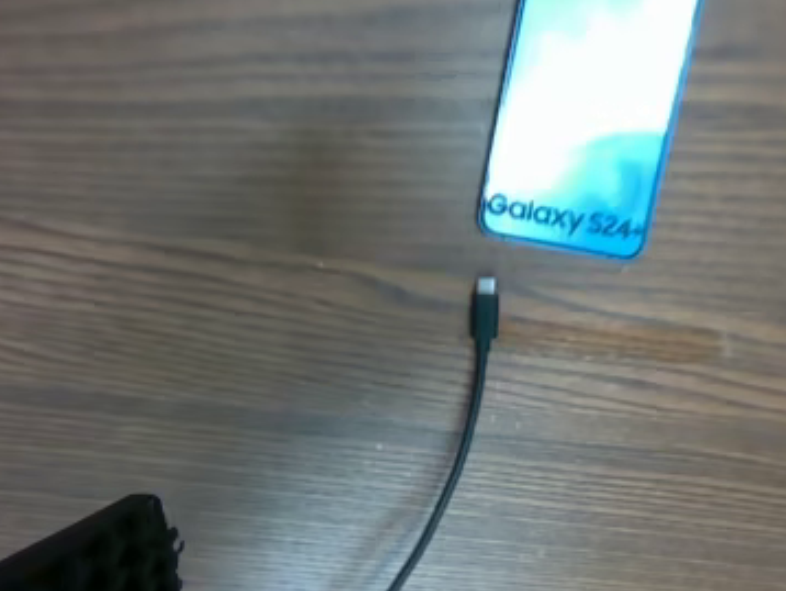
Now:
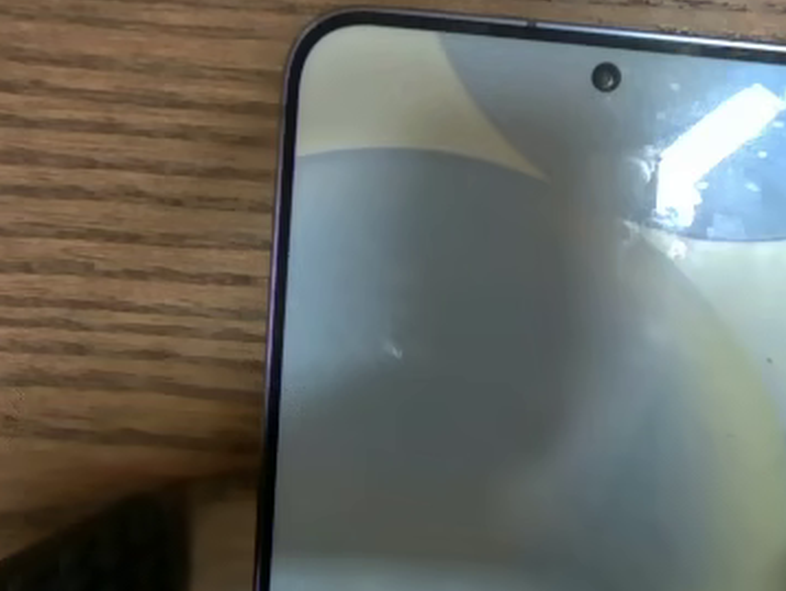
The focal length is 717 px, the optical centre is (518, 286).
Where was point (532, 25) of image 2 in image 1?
out of view
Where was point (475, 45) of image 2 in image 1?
out of view
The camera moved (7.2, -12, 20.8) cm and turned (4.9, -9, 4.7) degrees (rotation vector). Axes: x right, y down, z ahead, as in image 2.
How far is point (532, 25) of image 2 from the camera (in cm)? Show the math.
In image 1: out of view, so can't triangulate
Estimated depth ≈ 8.6 cm
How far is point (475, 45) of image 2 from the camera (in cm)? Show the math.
In image 1: out of view, so can't triangulate
Estimated depth ≈ 8.4 cm
